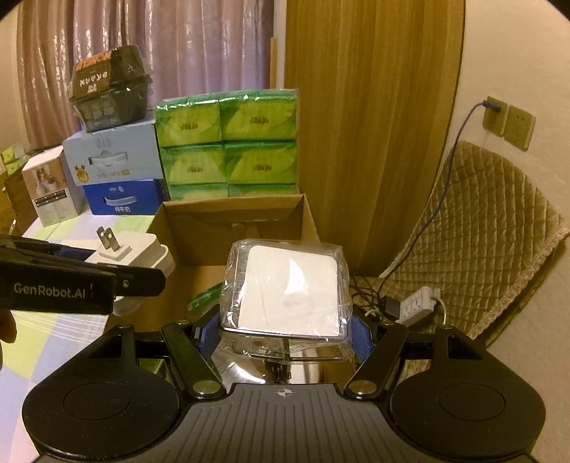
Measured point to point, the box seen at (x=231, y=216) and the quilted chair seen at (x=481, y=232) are 505 mm apart.
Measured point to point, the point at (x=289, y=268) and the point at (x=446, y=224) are 606 mm apart.
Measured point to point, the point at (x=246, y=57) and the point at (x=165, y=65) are 428 mm apart.
